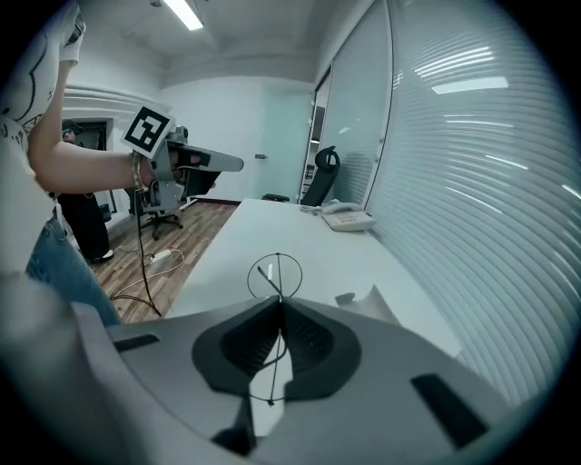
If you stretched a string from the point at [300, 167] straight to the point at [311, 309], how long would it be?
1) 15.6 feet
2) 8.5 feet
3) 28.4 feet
2

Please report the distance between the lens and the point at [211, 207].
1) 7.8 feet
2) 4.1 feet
1

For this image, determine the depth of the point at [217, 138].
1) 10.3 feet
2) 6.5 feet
2

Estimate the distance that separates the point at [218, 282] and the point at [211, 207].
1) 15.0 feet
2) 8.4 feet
2

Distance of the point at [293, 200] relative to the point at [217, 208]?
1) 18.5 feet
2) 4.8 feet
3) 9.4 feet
2

